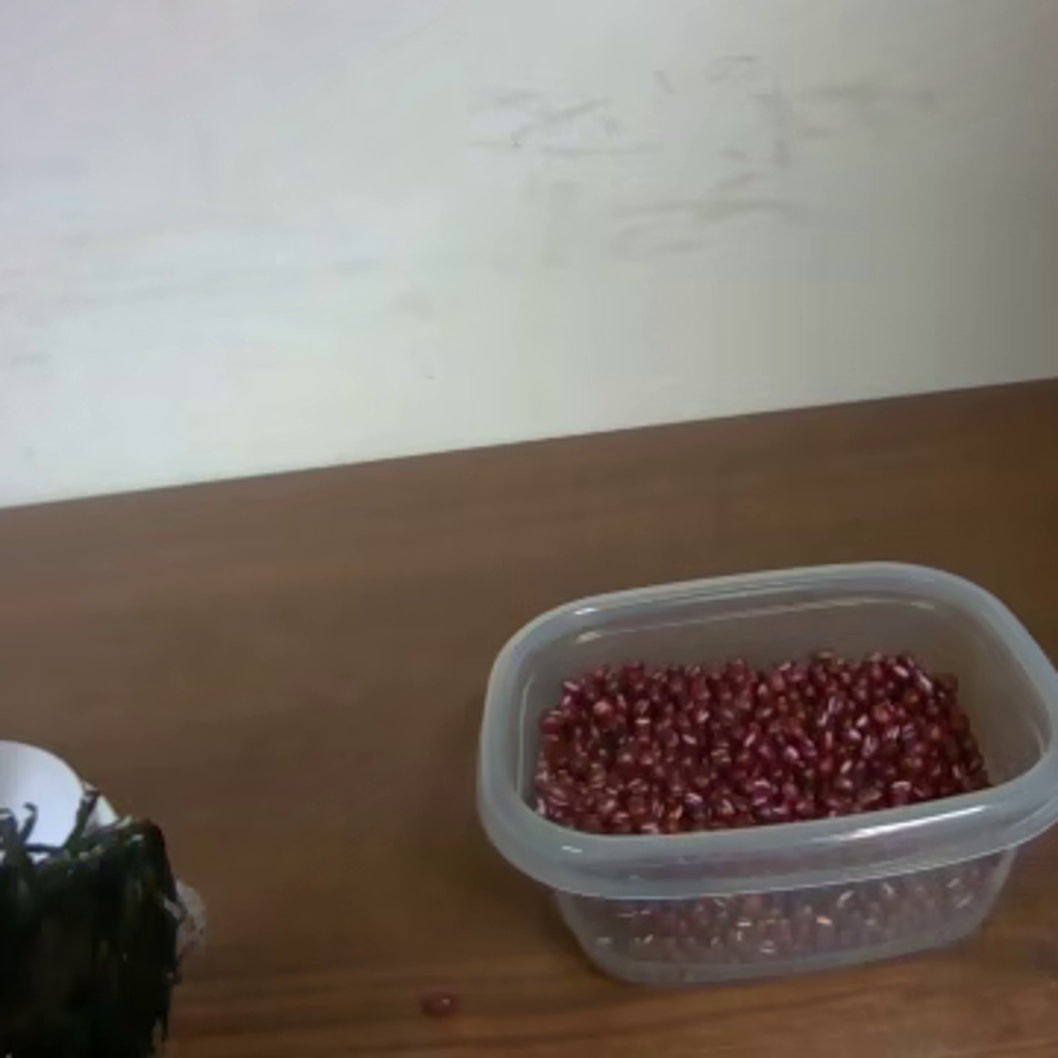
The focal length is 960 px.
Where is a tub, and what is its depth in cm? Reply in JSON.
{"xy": [783, 756], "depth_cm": 29.6}
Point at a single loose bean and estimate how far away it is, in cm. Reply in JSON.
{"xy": [436, 1009], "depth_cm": 27.5}
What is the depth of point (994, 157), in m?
0.566
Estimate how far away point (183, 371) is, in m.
0.588
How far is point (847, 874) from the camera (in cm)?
22.5
